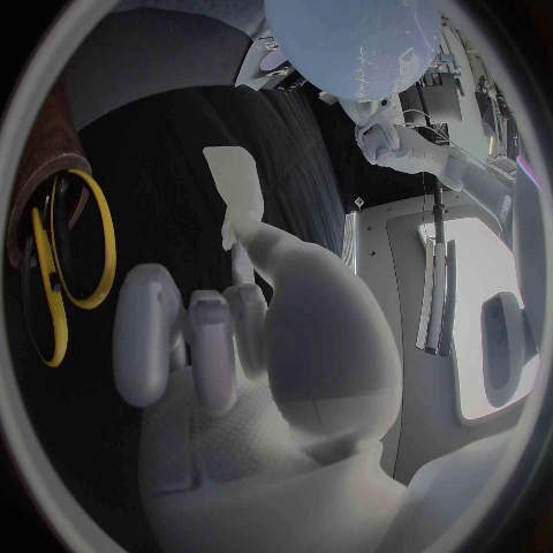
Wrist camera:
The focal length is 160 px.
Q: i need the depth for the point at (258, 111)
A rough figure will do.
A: 86 centimetres
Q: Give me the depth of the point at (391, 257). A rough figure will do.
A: 159 centimetres
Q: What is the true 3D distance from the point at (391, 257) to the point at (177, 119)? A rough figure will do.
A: 223 centimetres
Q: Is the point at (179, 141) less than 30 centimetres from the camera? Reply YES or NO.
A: NO
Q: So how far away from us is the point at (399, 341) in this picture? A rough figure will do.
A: 107 centimetres
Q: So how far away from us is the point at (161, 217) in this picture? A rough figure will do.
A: 42 centimetres
